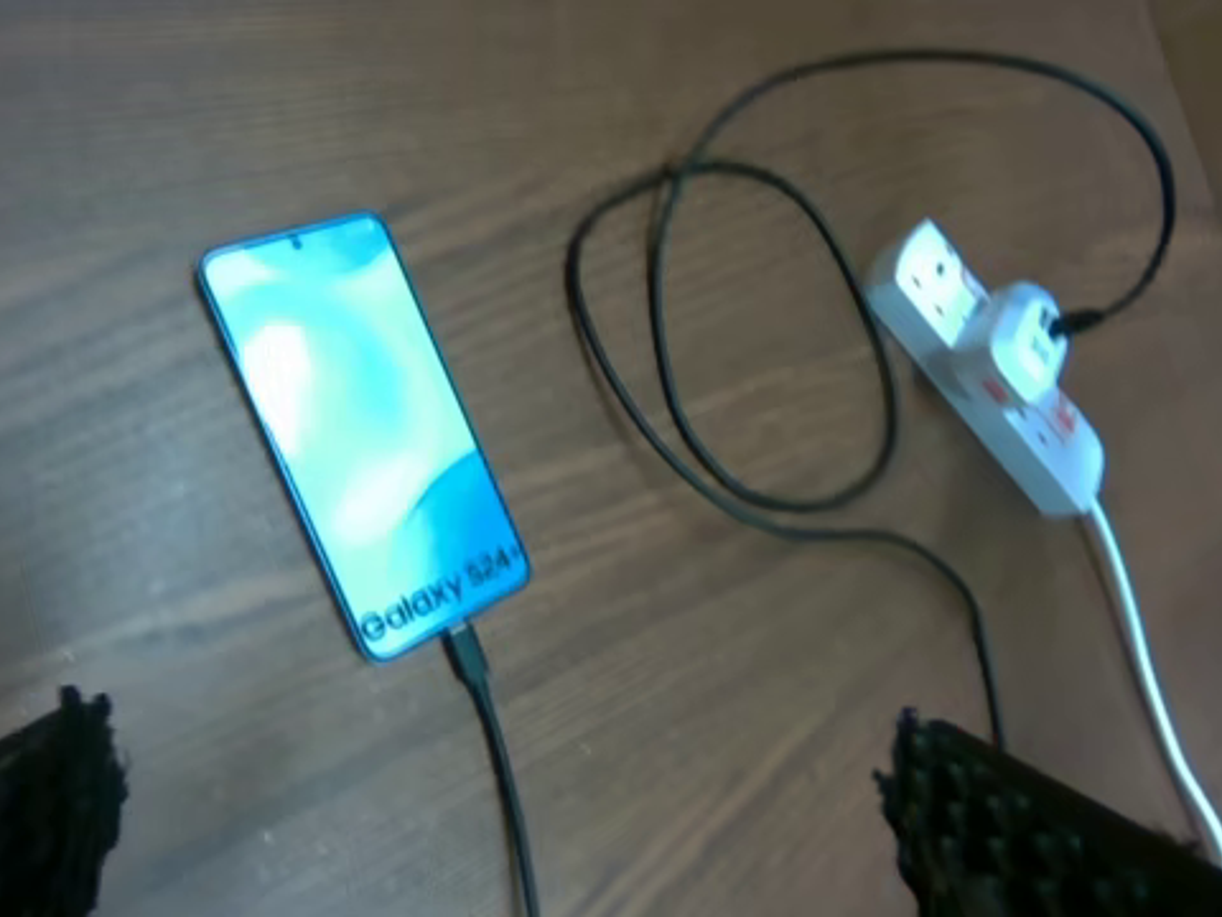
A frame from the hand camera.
How much length does the phone have? Answer in a sentence.
Measured end to end, the phone is approximately 155 mm.
Measure the width of the phone from the image. Answer in a sentence.
The real-world width of the phone is close to 73 mm.
